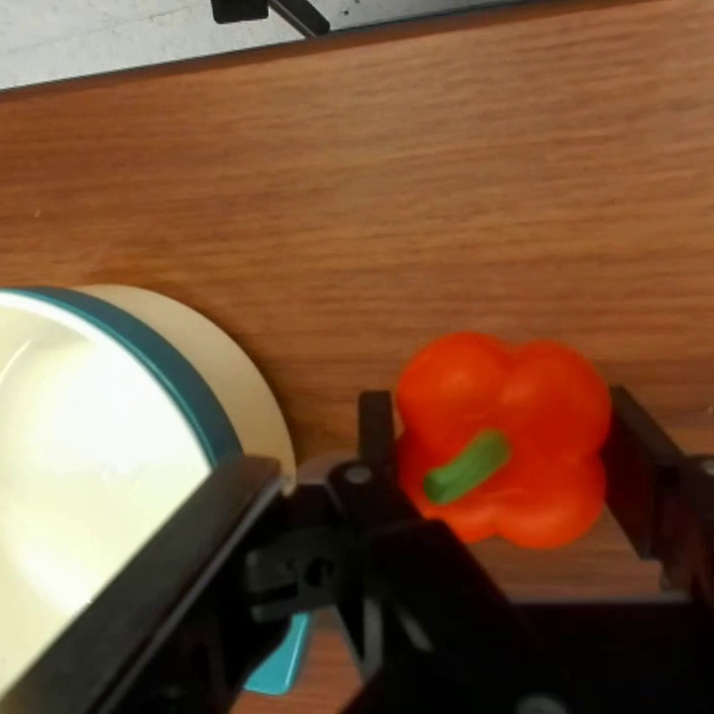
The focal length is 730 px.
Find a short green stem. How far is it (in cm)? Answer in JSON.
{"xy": [468, 469], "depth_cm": 14.2}
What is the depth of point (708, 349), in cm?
20.5
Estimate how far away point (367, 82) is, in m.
0.212
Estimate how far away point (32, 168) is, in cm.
24.2
